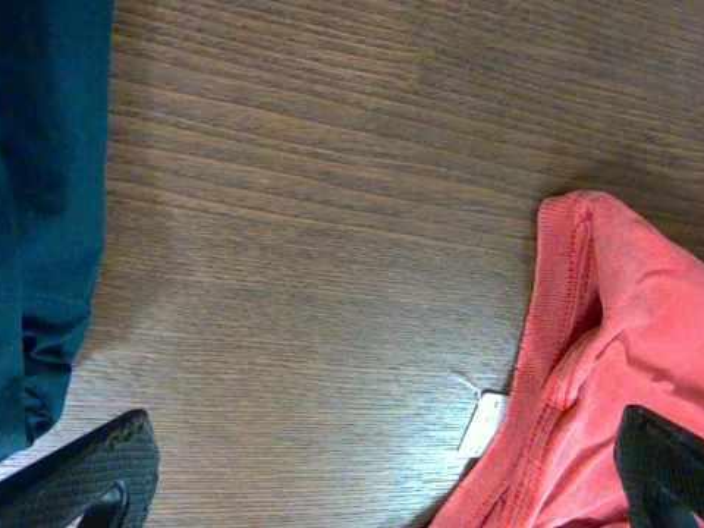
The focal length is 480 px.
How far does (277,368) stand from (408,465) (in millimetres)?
73

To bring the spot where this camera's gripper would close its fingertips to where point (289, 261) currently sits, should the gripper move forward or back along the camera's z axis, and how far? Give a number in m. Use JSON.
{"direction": "forward", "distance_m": 0.071}

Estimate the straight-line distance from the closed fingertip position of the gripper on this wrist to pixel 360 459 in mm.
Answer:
112

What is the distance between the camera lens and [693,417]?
0.197 m

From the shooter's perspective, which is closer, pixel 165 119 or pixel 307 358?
pixel 165 119

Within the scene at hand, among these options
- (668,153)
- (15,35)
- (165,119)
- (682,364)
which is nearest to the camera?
(15,35)

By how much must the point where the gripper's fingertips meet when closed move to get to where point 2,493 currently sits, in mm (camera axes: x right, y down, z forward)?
(-53, -3, -28)

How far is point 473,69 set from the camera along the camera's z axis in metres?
0.152

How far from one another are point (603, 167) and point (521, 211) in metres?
0.035

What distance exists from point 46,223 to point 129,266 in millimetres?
32

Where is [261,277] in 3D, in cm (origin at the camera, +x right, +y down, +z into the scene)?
(-3.1, 0.5, 16.7)

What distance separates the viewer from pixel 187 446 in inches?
7.28

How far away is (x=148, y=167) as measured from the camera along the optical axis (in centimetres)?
15.2

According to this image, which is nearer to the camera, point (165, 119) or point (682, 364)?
point (165, 119)

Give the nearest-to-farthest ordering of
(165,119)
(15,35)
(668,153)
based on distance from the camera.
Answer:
(15,35) → (165,119) → (668,153)

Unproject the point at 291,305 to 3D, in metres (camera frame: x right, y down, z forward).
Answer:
(-0.021, 0.015, 0.172)

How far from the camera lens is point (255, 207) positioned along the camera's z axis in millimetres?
159

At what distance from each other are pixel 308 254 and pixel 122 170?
0.063m

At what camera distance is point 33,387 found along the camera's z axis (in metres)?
0.141

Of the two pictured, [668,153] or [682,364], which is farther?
[682,364]

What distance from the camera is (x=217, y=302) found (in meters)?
0.168

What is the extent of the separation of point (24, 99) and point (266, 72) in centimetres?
6.2

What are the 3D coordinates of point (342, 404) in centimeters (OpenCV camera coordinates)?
(-0.3, 5.5, 18.7)

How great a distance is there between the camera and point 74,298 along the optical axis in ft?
0.480

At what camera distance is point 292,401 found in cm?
18.4

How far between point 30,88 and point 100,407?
108 mm

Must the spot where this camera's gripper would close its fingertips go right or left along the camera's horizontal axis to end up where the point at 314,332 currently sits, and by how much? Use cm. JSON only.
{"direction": "left", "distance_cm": 2.0}
